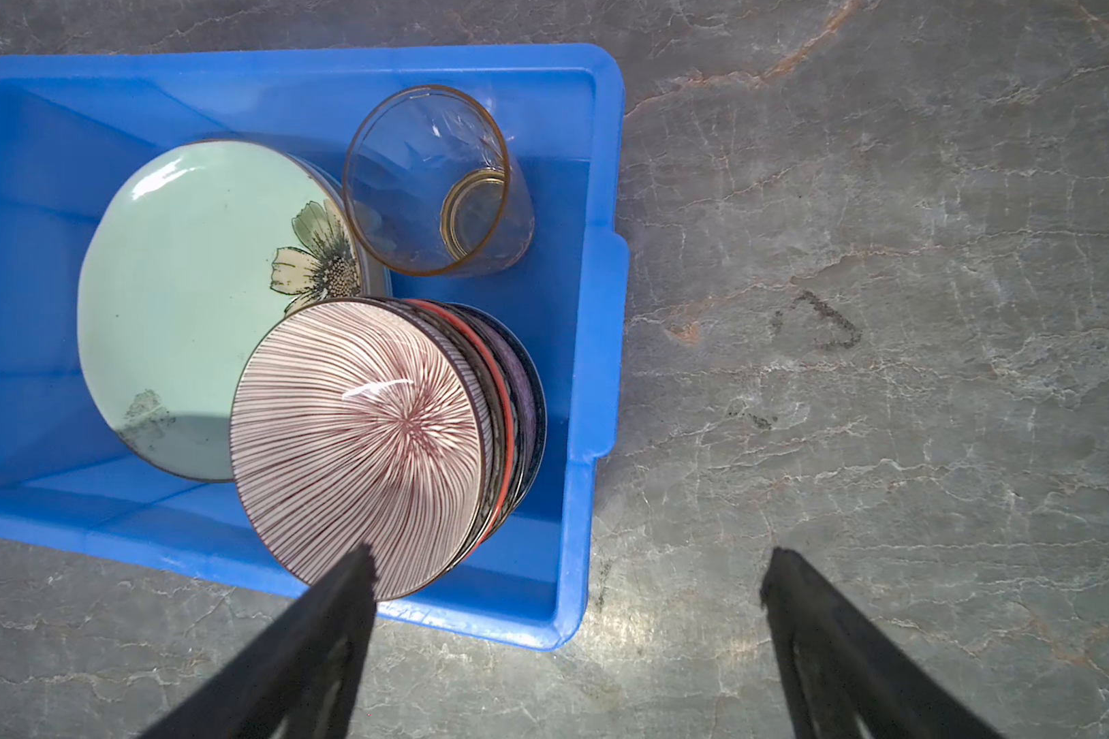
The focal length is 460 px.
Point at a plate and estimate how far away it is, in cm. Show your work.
Location: (191, 276)
Endpoints: (103, 418), (315, 167)
Apparent size = √((315 - 103)² + (418 - 167)²) = 329 px
Real size ≈ 20.4 cm
Distance = focal length × real size / apparent size = 460 × 20.4 / 329 = 28.5 cm
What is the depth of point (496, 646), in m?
0.29
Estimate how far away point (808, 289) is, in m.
0.27
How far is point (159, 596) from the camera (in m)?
0.34
